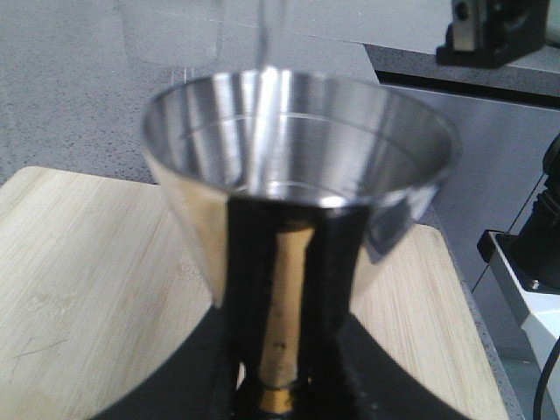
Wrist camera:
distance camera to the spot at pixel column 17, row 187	10.5 inches
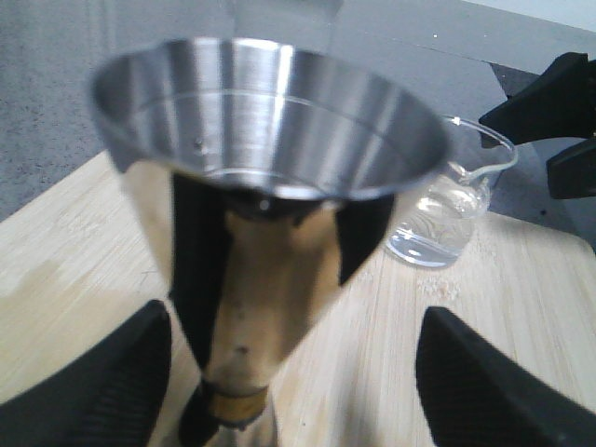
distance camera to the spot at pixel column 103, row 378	3.1 inches
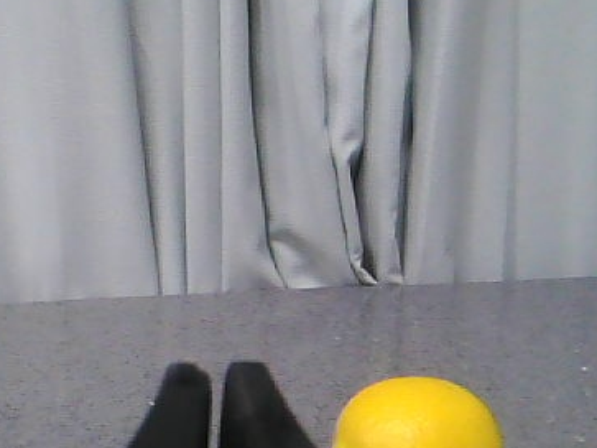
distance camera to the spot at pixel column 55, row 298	28.4 inches
